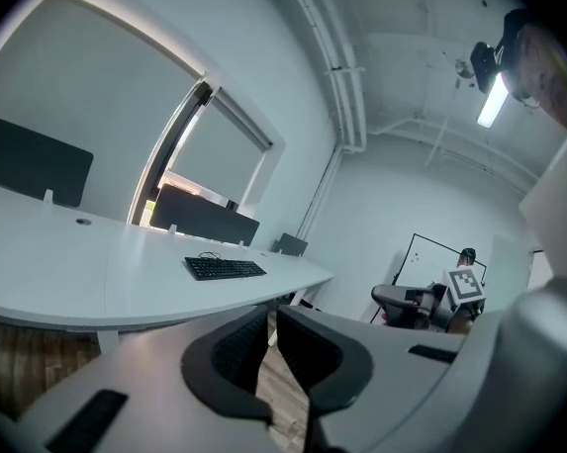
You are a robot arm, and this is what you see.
### Need depth of pixel <248, 213> from the camera.
131 centimeters.

### Length of the straight line joining pixel <248, 213> and pixel <269, 257>?
44 centimeters.

### Work out how far pixel <299, 110> is from the camera's viewpoint.
127 centimeters.

